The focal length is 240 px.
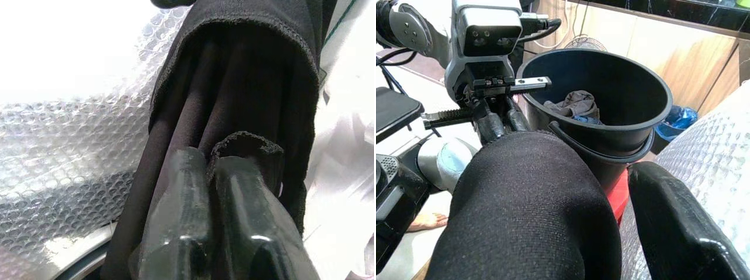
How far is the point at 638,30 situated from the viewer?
45.61 inches

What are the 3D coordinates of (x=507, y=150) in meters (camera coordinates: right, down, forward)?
(-0.026, 0.004, 0.109)

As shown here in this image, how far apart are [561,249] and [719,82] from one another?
1.322 m

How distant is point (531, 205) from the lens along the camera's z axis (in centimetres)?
7.9

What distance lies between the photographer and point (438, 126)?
7.99 inches

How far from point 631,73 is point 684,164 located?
0.368m

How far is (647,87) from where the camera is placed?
486mm

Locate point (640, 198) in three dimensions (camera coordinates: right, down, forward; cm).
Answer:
(3.0, 2.2, 9.1)

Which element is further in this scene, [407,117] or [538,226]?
[407,117]

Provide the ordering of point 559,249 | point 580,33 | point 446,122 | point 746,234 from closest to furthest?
point 559,249, point 746,234, point 446,122, point 580,33

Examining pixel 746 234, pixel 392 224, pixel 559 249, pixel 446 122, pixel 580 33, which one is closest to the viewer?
pixel 559 249

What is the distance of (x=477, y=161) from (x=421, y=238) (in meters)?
1.100

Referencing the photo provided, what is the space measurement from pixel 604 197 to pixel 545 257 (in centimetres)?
4.7

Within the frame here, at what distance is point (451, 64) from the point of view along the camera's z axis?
0.200 meters

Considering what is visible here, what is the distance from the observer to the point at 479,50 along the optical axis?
0.597ft

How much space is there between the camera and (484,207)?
0.264 ft

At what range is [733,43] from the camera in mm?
1013

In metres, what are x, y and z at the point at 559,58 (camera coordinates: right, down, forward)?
(-0.006, -0.202, 0.560)

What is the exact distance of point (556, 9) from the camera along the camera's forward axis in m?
1.293

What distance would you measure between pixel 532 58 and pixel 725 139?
43.2cm

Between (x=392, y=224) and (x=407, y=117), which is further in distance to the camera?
(x=407, y=117)

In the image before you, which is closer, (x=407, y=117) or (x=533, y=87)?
(x=533, y=87)

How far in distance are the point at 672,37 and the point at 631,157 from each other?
967mm
